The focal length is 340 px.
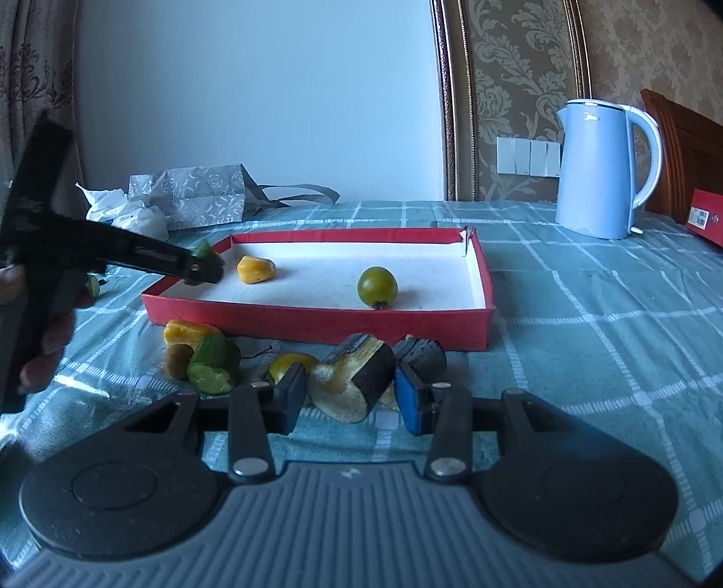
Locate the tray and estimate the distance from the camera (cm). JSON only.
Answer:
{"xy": [316, 319], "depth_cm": 24.2}

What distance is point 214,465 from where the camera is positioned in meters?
0.150

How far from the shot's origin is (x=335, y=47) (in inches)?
26.72

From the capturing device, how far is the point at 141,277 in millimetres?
423

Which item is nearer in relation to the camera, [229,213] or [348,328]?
[348,328]

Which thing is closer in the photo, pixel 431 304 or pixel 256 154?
pixel 431 304

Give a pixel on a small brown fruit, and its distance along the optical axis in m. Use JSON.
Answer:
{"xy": [176, 361], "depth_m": 0.217}

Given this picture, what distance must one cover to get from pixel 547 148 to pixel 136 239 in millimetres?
838

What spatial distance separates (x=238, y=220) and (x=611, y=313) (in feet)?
1.983

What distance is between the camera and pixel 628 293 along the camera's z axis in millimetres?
272

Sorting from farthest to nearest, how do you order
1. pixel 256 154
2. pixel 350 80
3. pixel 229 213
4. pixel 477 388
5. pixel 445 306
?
pixel 256 154 > pixel 350 80 > pixel 229 213 > pixel 445 306 > pixel 477 388

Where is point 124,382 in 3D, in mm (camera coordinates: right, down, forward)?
(-179, 74, 217)

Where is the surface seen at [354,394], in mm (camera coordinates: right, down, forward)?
(2, 40, 123)

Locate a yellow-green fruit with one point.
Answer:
(289, 363)

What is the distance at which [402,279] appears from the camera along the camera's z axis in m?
0.342

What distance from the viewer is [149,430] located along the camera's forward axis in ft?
0.224

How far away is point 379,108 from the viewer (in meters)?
0.733

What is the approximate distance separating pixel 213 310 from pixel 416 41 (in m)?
0.767

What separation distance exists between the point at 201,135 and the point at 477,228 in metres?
0.792

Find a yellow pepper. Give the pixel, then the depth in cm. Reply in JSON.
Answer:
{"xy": [188, 333], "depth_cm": 23.9}

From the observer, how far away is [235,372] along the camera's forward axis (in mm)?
211
